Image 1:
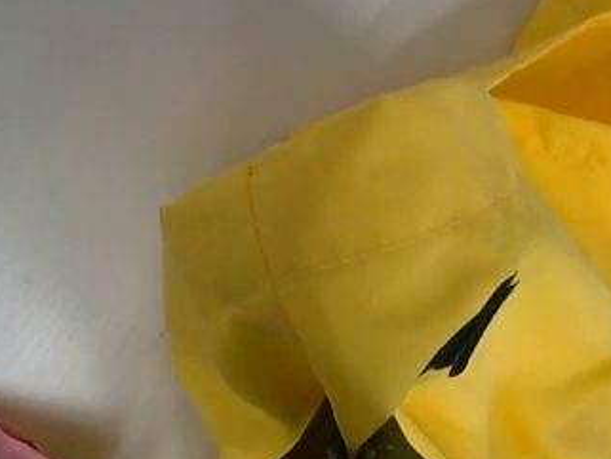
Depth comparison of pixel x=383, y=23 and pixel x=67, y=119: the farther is pixel x=383, y=23.
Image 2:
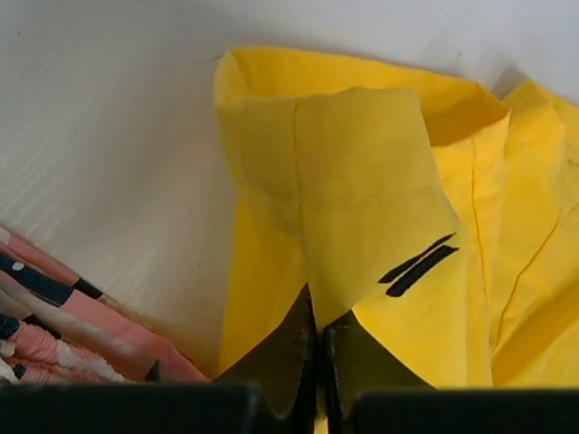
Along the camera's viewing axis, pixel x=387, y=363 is 3.5 inches out.
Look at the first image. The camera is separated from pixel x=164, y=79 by 8.9 inches.
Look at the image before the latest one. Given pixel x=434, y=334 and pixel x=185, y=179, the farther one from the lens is pixel x=185, y=179.
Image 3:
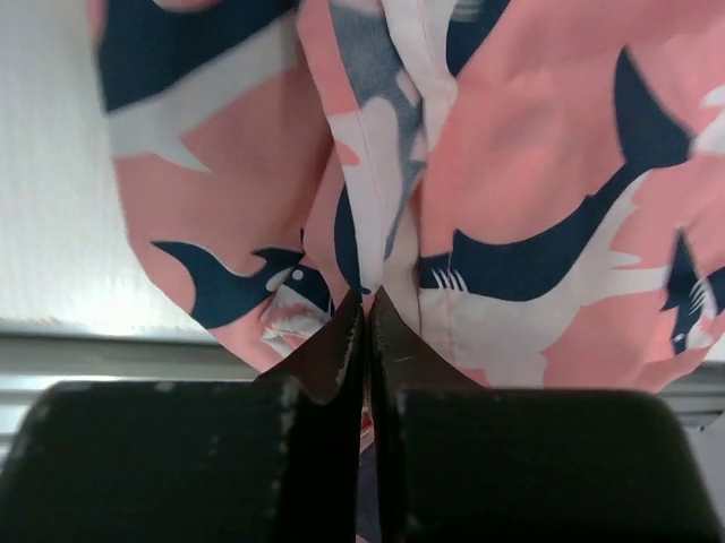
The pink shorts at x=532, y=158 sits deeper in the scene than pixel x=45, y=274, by 1.0 inches.
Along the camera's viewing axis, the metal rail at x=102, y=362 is 7.5 inches out.
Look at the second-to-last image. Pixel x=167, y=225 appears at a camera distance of 9.9 inches.
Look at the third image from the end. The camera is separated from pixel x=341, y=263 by 5.2 inches.
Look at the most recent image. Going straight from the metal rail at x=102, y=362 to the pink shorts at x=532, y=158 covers 8.2 inches.
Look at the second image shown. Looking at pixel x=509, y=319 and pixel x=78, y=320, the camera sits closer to pixel x=78, y=320.
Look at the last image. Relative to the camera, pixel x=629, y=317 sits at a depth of 10.2 inches.
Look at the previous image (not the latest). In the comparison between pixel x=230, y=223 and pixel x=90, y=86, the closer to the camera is pixel x=90, y=86.
